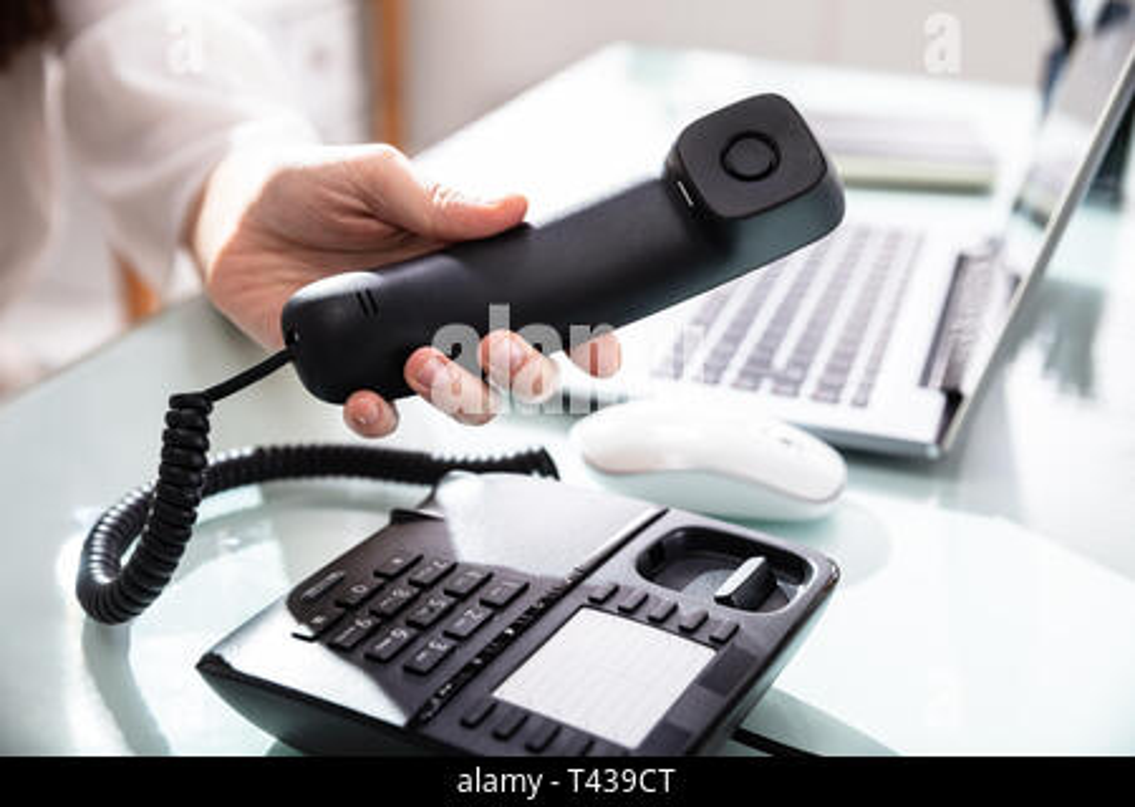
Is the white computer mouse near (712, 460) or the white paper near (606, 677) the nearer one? The white paper
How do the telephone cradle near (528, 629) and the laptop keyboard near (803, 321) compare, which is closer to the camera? The telephone cradle
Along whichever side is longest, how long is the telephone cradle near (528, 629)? Approx. 193 mm
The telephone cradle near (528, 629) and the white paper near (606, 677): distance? Approx. 35 mm
